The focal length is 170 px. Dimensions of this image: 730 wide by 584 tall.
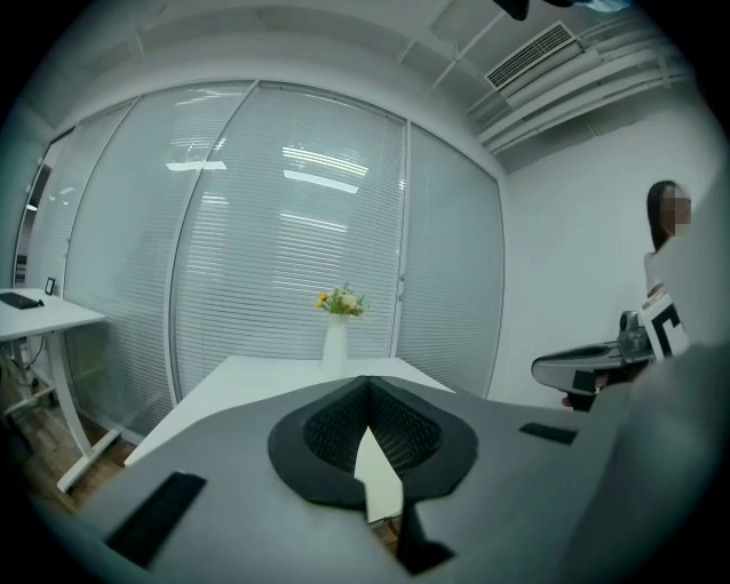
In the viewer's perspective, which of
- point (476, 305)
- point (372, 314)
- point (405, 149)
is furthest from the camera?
point (476, 305)

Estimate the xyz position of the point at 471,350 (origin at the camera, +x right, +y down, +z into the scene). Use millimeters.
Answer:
(778, 427, 1105)

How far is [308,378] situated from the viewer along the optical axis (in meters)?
0.526

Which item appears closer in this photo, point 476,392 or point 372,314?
point 372,314

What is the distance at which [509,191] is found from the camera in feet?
4.611

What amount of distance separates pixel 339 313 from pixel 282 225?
47.0cm

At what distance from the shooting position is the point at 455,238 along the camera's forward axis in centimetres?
105.1

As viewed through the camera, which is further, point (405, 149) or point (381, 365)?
point (405, 149)

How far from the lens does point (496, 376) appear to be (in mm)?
1211

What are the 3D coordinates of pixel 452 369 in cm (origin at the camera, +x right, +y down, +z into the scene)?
(58.6, 52.3, 102.7)

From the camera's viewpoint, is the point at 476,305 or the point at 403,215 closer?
the point at 403,215

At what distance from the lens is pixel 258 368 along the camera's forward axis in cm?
52.6

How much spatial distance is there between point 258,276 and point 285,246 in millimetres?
171

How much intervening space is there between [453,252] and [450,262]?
3.21 inches

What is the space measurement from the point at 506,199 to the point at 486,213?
0.541m

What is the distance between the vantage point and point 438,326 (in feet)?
3.216

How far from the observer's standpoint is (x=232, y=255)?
612 mm

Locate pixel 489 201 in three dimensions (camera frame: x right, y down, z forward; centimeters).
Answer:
(111.1, -81.3, 124.6)

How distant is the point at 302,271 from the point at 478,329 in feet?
4.088

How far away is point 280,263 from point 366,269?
388 mm

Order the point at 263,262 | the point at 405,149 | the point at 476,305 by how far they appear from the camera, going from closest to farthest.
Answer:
the point at 263,262
the point at 405,149
the point at 476,305

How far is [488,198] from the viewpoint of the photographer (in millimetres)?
1244

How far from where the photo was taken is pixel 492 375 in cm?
123.7
